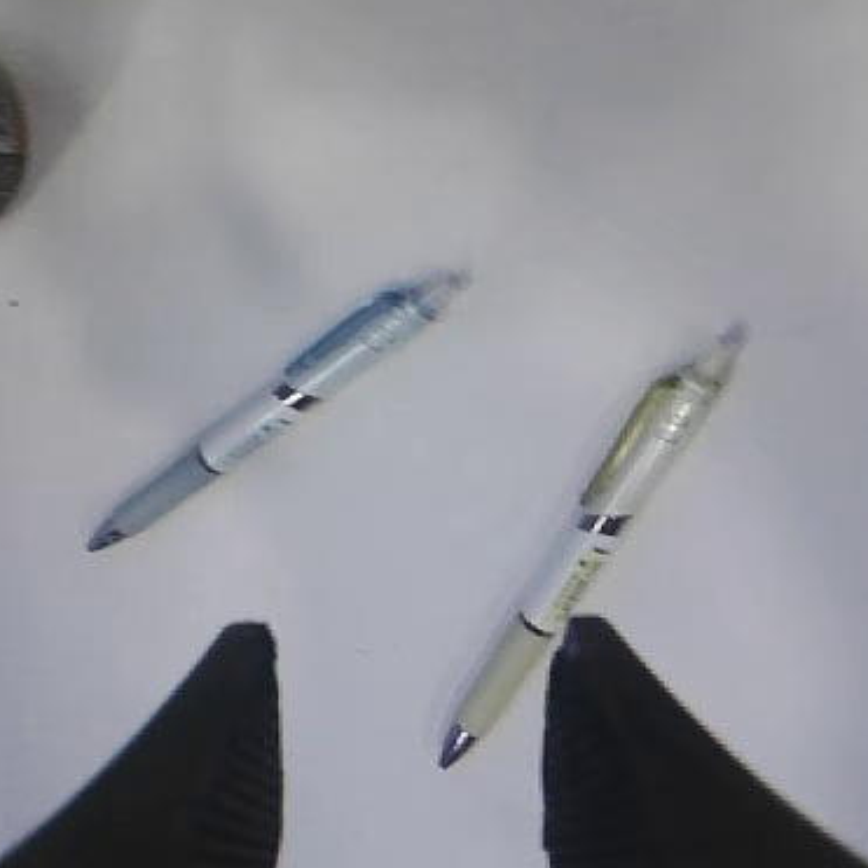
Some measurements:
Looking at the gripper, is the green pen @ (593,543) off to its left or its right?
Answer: right
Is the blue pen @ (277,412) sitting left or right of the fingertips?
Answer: left
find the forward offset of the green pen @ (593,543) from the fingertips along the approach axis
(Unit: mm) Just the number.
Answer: 167
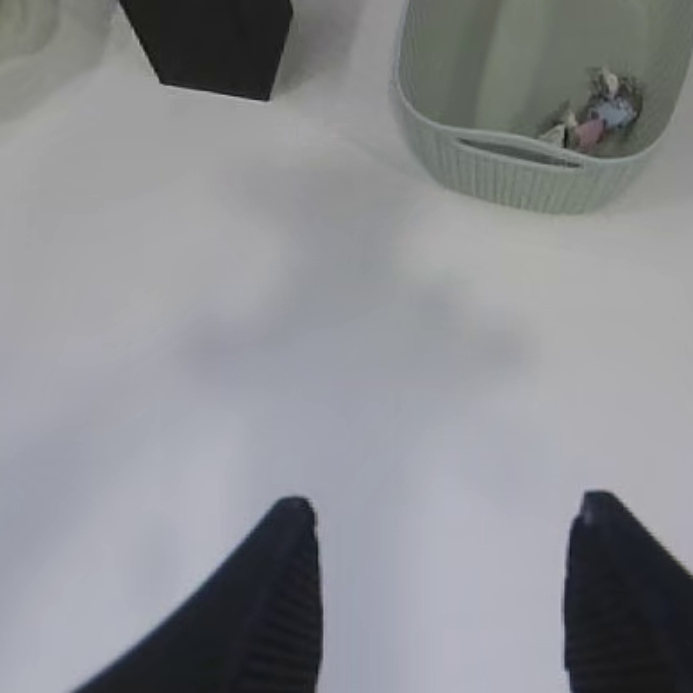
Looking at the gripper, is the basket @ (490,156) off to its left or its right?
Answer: right
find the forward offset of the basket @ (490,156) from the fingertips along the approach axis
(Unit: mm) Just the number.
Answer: 358
